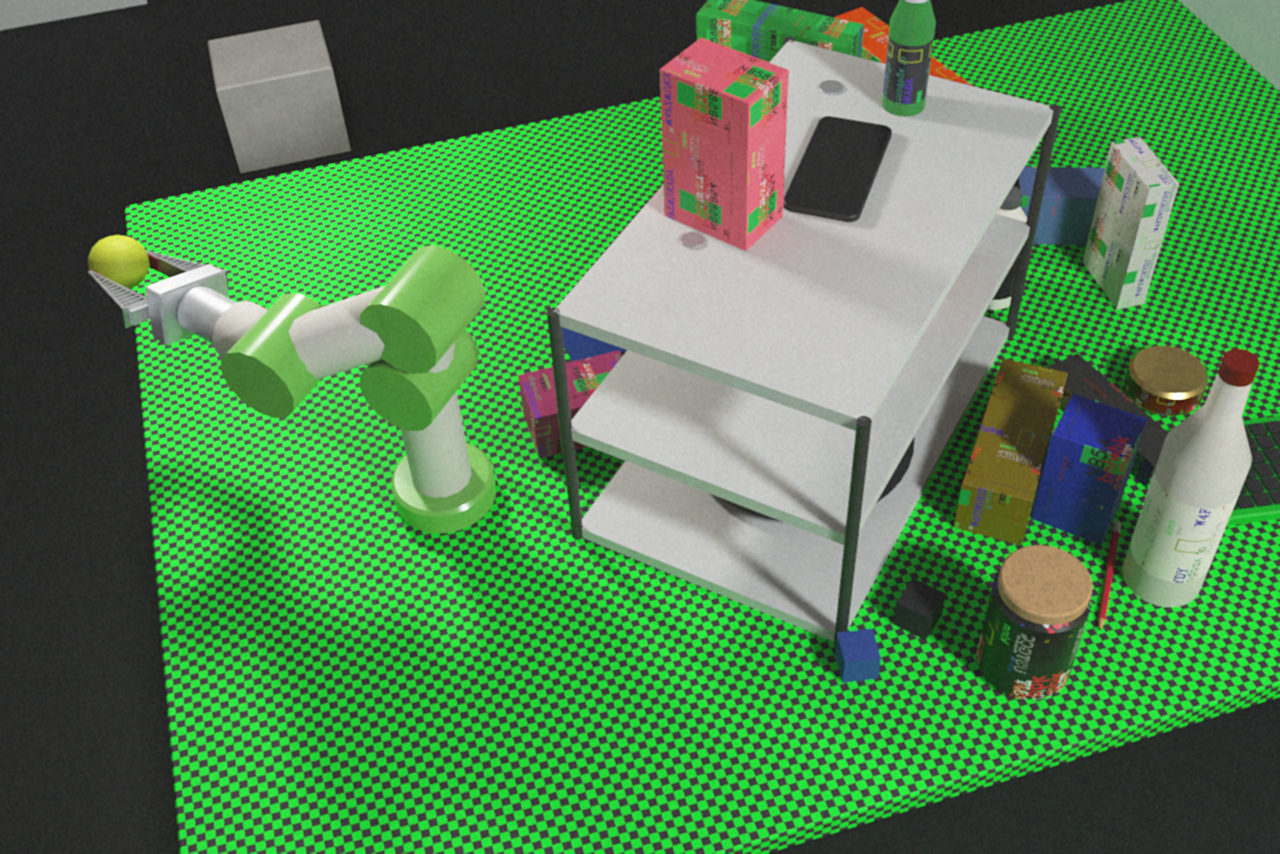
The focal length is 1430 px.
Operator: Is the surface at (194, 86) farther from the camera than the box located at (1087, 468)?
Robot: yes
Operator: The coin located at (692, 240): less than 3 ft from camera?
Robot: no
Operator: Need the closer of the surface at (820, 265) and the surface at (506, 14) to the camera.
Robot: surface at (820, 265)
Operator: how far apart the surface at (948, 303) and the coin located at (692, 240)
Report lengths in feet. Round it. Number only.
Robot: 1
